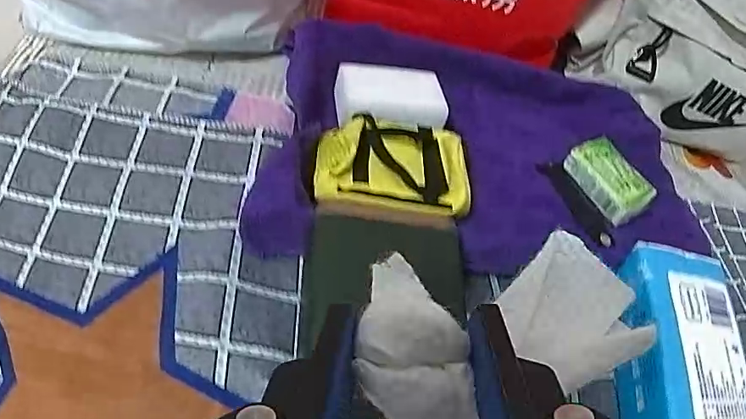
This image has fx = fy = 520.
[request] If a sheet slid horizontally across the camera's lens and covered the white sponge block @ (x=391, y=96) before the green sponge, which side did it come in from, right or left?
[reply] Left
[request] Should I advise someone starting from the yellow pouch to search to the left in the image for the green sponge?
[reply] No
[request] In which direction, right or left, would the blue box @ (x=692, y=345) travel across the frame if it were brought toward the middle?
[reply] Left
